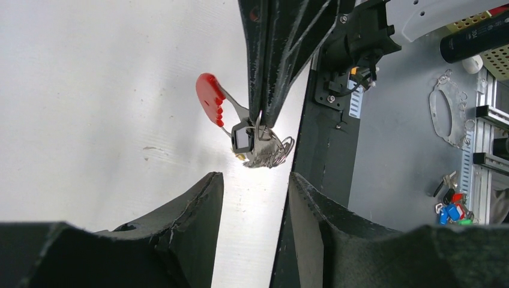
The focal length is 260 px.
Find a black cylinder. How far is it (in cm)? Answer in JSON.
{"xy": [483, 37], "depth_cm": 55.6}
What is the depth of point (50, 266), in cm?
3.2
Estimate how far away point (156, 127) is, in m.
0.381
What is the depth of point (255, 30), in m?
0.120
